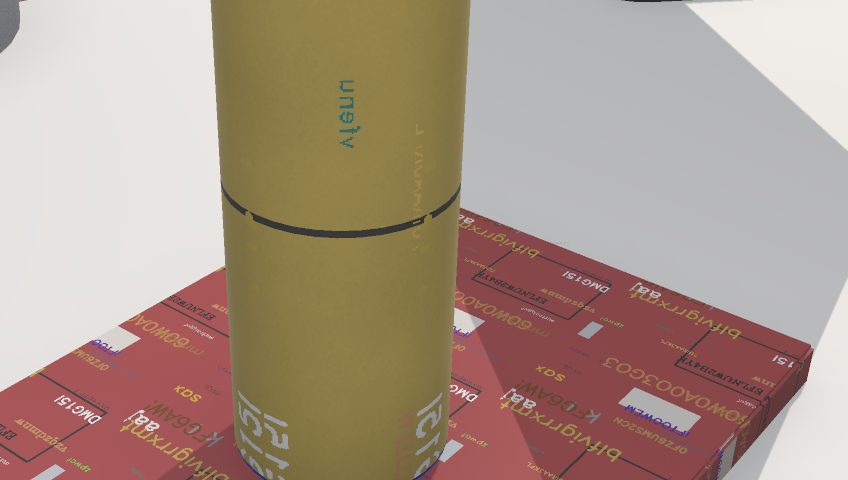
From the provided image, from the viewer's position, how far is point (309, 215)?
26.0 centimetres

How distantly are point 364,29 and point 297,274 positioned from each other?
5.7 cm

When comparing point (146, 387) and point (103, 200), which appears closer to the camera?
point (146, 387)

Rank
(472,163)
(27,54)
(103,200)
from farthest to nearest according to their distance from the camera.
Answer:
1. (27,54)
2. (472,163)
3. (103,200)

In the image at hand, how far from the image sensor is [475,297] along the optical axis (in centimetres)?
38.2

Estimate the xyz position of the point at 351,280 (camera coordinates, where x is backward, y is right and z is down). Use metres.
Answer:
(-0.268, -0.015, 0.008)

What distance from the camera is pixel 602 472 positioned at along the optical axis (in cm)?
31.6

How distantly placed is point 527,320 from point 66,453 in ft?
0.440

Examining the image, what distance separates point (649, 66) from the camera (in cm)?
57.1

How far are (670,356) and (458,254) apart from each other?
78 mm

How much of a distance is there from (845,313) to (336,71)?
0.225 metres

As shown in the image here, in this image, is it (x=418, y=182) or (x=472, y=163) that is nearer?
(x=418, y=182)

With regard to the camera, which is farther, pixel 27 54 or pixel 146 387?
pixel 27 54

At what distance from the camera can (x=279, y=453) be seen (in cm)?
29.6

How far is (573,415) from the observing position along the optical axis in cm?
33.5

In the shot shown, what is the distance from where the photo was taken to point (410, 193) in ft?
0.862

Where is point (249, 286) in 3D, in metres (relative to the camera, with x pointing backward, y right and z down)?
(-0.278, -0.038, 0.010)

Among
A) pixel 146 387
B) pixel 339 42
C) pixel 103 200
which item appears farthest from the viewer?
pixel 103 200

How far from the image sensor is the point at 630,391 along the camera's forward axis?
34.5 centimetres

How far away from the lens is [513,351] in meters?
0.359

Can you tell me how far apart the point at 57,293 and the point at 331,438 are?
147 millimetres

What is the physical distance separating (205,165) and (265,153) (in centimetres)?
22.5

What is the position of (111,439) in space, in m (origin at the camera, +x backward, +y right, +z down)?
(-0.321, -0.078, 0.050)
